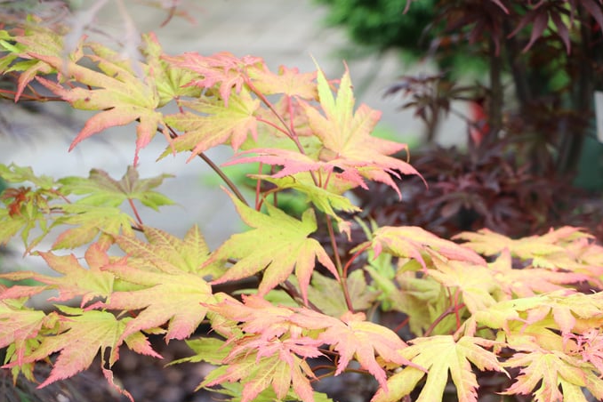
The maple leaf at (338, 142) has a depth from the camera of 63.9 centimeters.
